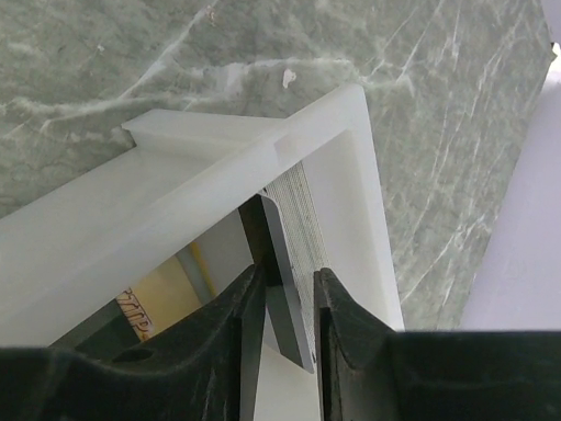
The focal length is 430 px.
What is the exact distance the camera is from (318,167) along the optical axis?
14.2 cm

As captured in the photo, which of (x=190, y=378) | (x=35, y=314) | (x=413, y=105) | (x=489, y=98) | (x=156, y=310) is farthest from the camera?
(x=489, y=98)

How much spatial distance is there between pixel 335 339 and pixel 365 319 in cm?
1.3

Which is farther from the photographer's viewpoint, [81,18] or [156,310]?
[156,310]

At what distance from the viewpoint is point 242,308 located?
4.29 inches

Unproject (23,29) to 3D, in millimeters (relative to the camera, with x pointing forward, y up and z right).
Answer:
(133, 54, -76)

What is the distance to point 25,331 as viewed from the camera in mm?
90

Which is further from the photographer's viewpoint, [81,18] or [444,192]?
[444,192]

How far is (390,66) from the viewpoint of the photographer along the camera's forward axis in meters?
0.264

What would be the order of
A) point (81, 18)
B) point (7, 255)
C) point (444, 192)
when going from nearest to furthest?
point (7, 255) < point (81, 18) < point (444, 192)

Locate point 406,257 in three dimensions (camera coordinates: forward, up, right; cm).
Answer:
(32.9, -3.6, 9.8)

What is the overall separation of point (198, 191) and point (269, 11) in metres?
0.120

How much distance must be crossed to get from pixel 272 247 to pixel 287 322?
0.033 meters

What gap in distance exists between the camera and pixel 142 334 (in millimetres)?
176

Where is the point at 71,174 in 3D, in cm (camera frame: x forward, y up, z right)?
(15.1, 1.2, -7.1)

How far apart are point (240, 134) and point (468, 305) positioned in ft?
1.460

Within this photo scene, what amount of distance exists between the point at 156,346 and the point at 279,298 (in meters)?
0.082

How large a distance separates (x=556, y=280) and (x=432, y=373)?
1.671 ft

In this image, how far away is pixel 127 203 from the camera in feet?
0.431

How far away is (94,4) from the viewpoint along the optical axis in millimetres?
145

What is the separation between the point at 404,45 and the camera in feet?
0.885

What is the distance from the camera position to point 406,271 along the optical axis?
33.3 cm

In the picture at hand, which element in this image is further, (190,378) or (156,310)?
(156,310)
